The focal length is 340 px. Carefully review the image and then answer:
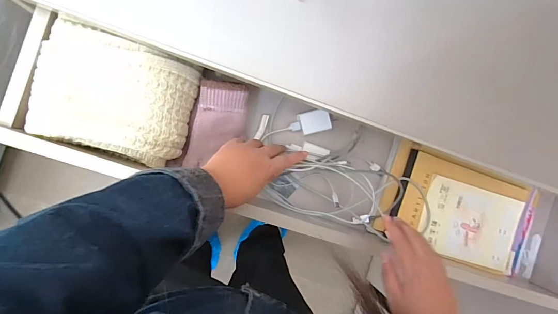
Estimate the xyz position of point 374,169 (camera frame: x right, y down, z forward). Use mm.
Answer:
(157, 21, 563)

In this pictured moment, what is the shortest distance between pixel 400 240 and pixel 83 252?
1.098 ft

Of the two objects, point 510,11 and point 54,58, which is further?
point 510,11

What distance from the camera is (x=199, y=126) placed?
0.48 meters

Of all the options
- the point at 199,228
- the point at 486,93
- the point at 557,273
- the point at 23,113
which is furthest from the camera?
the point at 486,93

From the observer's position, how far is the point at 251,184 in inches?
16.39

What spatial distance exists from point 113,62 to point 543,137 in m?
0.88

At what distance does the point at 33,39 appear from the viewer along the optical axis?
41.6cm

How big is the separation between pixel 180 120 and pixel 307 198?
0.24m

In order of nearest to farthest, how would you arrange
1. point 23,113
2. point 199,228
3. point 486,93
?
1. point 199,228
2. point 23,113
3. point 486,93

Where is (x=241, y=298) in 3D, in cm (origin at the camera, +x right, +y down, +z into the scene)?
(-3.8, 14.3, 34.8)

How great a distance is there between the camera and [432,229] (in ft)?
1.83

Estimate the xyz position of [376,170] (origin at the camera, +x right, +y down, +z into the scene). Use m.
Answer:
(0.160, 0.022, 0.562)

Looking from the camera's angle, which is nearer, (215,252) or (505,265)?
(505,265)

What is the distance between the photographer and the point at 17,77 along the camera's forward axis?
1.367 ft

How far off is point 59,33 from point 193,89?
0.558 ft

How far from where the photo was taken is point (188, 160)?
488mm

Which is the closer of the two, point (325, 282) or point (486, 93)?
point (486, 93)

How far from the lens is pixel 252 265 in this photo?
78.0cm

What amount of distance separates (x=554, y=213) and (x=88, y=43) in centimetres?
79.5

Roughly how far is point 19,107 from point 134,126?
137mm

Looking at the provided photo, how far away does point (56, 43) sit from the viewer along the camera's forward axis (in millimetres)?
421

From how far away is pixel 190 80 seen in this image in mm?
468
